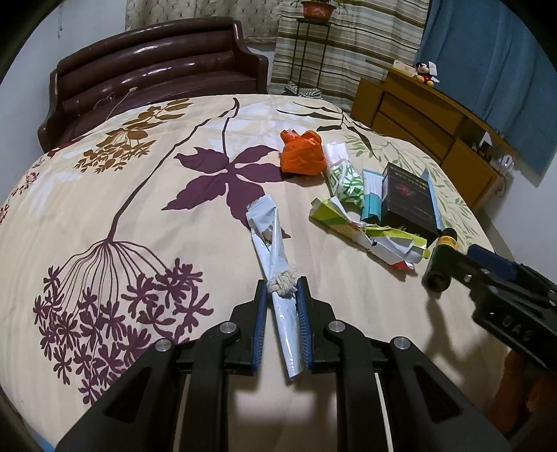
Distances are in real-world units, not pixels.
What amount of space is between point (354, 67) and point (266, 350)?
91.28 inches

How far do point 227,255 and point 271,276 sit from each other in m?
0.04

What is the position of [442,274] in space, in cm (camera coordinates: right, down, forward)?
(12.0, 3.1, 12.4)

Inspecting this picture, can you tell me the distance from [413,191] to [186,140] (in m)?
0.25

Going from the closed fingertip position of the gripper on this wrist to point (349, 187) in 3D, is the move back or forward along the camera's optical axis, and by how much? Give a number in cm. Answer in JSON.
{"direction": "forward", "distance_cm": 3.0}

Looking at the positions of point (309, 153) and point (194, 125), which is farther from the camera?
point (194, 125)

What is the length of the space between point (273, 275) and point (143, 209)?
12.1cm

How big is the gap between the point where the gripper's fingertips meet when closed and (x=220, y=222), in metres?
0.07

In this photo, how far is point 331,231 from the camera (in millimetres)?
161

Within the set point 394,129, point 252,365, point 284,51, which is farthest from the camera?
point 284,51

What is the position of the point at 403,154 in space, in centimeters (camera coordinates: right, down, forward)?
(18.7, -12.2, 27.2)

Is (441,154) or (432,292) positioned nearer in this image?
(432,292)

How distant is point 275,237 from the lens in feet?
0.43

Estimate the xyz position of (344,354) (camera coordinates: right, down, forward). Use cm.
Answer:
(2.2, 4.2, 6.3)

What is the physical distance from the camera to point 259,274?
13.2 centimetres

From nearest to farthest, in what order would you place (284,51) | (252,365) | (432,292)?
(252,365) → (432,292) → (284,51)

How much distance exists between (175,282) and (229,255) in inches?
1.55

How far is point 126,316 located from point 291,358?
10.0 cm

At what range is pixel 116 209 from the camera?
145 mm

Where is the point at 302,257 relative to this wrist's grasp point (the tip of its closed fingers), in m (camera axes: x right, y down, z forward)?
(0.014, -0.019, 0.013)

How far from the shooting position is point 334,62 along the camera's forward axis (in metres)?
1.52

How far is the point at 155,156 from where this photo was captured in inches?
7.72

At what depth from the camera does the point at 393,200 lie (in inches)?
6.36

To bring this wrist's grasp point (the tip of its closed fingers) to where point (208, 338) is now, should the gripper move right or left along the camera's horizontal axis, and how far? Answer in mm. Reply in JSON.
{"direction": "left", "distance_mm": 27}

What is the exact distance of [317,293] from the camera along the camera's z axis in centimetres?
12.9

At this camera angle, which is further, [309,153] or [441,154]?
[441,154]

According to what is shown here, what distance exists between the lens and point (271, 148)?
21.8 cm
